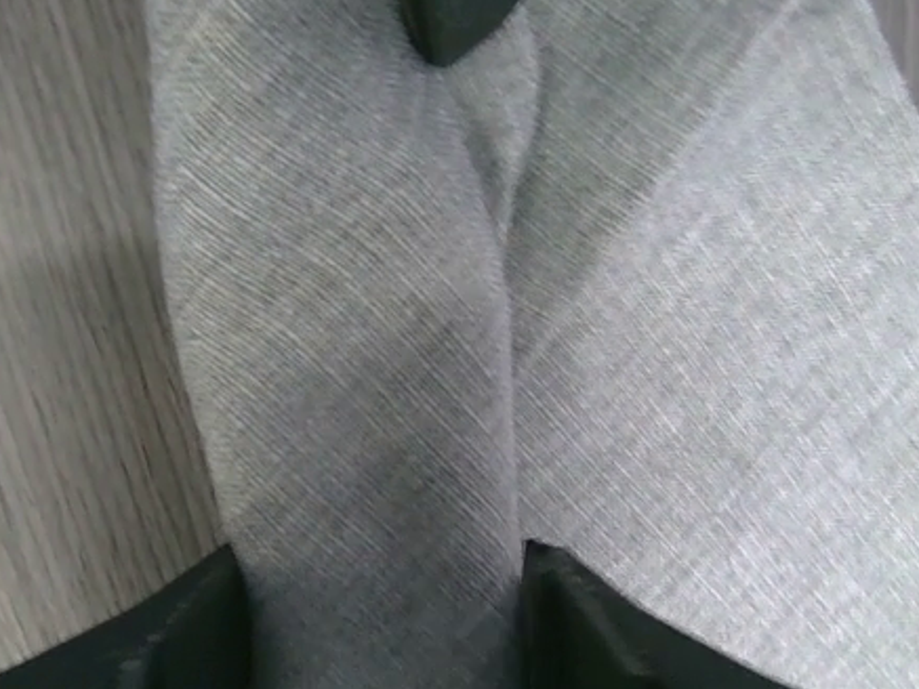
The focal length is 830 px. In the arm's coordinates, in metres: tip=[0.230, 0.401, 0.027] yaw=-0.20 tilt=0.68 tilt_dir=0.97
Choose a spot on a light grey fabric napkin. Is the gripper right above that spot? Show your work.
Light grey fabric napkin: pixel (642, 288)
Going straight down, the gripper lands at: (389, 564)
Gap right in the image ≈ 0.051 m
Gap up in the image ≈ 0.048 m
Image right, in the arm's axes = (cos(yaw), sin(yaw)) = (cos(-0.20), sin(-0.20)) = (0.980, -0.199)
Image up, in the arm's axes = (-sin(yaw), cos(yaw)) = (0.199, 0.980)
Move = gap right × image right + gap up × image up = 0.051 × (0.980, -0.199) + 0.048 × (0.199, 0.980) = (0.060, 0.037) m
New position = tip + move = (0.230, 0.401) + (0.060, 0.037) = (0.290, 0.438) m
Distance to move = √(0.060² + 0.037²) = 0.070 m
Lined up (within 0.02 m)? 0.070 ≥ 0.02, so no
